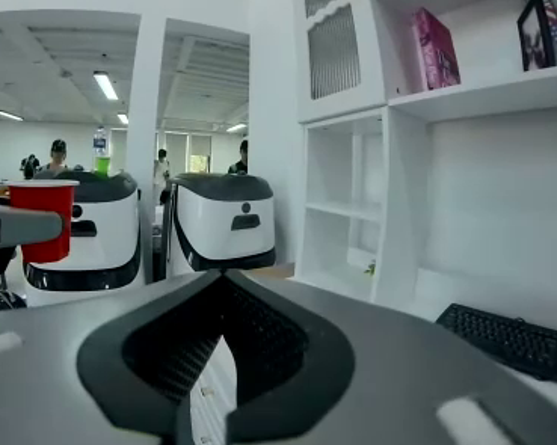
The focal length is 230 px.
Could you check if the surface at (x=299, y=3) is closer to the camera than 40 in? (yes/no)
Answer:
yes
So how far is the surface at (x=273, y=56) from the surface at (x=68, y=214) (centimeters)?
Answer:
157.1
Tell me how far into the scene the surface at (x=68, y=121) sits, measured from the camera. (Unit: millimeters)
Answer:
3287
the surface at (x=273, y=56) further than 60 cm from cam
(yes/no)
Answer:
yes
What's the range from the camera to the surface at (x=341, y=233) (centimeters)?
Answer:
83.9
